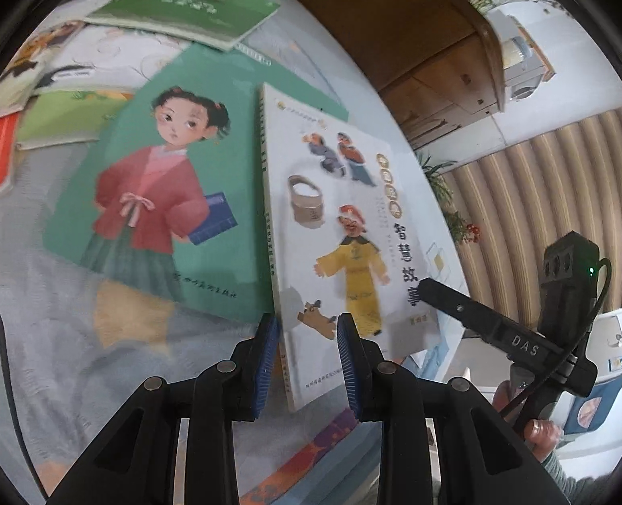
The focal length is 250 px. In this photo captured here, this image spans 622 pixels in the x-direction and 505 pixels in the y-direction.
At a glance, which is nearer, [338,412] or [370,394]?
[370,394]

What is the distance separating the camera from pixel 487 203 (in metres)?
1.27

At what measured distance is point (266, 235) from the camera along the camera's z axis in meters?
0.15

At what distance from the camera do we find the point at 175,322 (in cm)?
11.4

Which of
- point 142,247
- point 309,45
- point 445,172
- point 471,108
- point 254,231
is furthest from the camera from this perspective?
point 445,172

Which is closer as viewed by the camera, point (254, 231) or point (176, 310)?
point (176, 310)

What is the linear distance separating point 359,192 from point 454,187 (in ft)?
5.08

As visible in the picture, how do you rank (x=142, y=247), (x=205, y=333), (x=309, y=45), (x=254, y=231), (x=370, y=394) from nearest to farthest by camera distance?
(x=370, y=394) < (x=142, y=247) < (x=205, y=333) < (x=254, y=231) < (x=309, y=45)

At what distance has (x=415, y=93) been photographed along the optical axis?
15.34 inches

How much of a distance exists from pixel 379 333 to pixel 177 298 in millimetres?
139

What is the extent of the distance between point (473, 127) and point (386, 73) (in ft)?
4.17

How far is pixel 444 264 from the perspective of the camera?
12.88 inches

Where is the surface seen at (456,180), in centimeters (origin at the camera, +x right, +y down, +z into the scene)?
(95.5, -47.8, 137.1)

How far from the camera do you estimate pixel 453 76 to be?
1.086 feet

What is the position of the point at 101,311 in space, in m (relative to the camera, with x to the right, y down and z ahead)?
(-0.107, 0.030, 0.090)

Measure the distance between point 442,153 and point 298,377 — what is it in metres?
1.66

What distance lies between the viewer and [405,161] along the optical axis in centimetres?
31.7

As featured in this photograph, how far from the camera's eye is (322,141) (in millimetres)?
197

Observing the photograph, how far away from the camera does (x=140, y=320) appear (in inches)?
4.04

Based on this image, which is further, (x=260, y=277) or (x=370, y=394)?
(x=260, y=277)

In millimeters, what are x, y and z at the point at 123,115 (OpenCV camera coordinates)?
(-110, -82, 97)

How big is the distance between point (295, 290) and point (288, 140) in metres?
0.11

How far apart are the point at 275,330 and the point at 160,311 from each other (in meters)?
0.06
